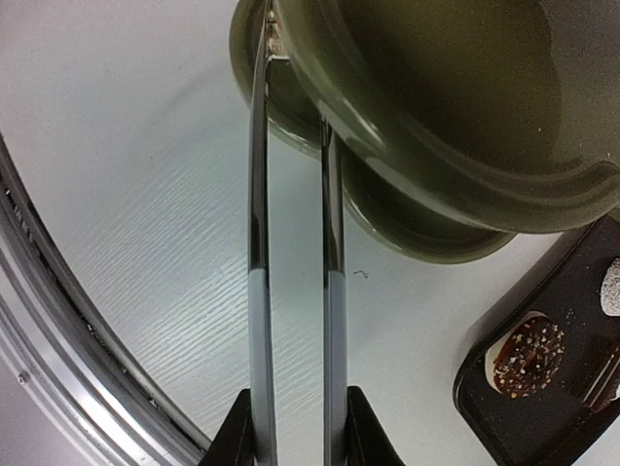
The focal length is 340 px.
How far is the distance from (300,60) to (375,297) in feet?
0.57

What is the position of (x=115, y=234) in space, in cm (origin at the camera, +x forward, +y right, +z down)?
(20.3, -13.4, 0.1)

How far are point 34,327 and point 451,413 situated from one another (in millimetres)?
341

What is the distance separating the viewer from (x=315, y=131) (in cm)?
19.3

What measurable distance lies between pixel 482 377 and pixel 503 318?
0.166ft

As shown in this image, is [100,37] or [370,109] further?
[100,37]

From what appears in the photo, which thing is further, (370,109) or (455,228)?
(455,228)

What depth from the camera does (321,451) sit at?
226 millimetres

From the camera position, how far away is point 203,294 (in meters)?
0.21

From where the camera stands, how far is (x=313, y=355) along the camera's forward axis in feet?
0.71

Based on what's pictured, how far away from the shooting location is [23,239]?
196 millimetres

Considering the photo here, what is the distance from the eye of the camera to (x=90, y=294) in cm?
20.6

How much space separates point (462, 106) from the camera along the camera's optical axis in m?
0.08

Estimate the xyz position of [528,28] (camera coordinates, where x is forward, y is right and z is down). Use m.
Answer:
(0.076, 0.069, -0.064)

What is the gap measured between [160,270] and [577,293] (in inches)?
13.26

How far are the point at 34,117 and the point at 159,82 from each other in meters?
0.12

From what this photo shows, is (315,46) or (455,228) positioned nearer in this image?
(315,46)

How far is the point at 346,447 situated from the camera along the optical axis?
0.211ft

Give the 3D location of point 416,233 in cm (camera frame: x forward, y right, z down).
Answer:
(20.3, 6.7, 0.0)

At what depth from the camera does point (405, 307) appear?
8.58 inches
